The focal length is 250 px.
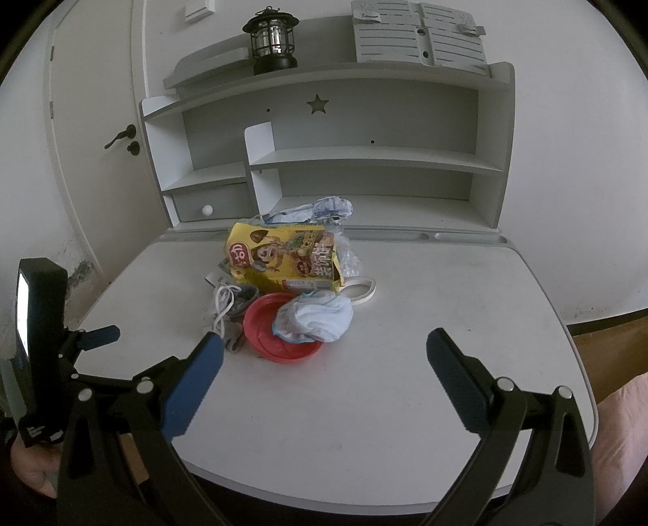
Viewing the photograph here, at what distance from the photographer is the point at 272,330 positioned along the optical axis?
24.3cm

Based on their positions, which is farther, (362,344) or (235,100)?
(235,100)

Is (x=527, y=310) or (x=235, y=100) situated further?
(x=235, y=100)

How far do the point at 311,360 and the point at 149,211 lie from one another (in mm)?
861

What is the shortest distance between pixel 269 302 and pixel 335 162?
10.72 inches

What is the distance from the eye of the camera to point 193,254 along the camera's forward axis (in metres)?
0.432

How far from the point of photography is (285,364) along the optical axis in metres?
0.242

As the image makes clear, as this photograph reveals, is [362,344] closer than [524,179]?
Yes

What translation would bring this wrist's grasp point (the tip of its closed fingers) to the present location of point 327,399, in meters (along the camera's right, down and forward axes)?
(0.000, 0.091, 0.078)

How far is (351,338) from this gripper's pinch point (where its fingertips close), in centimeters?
14.3

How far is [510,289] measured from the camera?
288 millimetres

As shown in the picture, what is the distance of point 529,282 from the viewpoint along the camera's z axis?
0.291 meters

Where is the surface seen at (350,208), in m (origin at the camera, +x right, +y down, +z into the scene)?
(0.034, -0.079, 0.346)

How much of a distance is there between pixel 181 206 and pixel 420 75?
59.3 centimetres

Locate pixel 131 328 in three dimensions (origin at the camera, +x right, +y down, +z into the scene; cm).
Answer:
(-29.9, 9.9, 28.5)

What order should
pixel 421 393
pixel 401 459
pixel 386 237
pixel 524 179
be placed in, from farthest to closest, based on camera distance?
pixel 524 179
pixel 386 237
pixel 421 393
pixel 401 459

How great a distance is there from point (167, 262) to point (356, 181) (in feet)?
1.495

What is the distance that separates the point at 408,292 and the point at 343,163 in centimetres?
24.7

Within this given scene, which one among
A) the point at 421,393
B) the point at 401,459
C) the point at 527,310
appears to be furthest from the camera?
the point at 527,310

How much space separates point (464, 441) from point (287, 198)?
0.601m

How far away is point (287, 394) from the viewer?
0.215 meters

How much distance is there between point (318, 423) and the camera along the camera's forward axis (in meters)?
0.188

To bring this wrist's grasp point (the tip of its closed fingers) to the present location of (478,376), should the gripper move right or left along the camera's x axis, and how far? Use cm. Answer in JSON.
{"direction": "right", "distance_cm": 5.1}

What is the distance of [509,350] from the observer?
0.214 meters

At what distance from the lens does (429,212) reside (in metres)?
0.491

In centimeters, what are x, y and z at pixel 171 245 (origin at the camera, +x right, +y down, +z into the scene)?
(-34.1, -4.2, 47.2)

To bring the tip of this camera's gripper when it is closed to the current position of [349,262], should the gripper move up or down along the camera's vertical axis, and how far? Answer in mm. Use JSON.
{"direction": "up", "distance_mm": 39}
